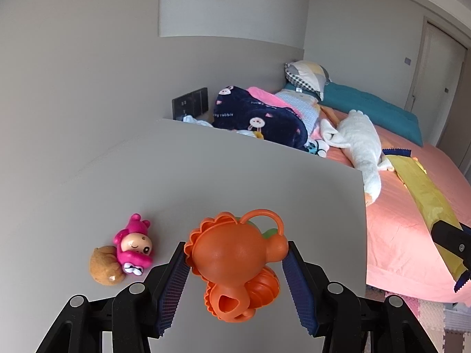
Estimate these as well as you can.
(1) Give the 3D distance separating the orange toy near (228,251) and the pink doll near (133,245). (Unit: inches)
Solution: ~5.3 inches
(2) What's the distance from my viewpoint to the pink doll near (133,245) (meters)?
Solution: ~0.186 meters
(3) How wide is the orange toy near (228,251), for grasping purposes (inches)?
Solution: ~1.8 inches
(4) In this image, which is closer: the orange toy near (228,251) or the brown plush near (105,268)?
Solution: the orange toy
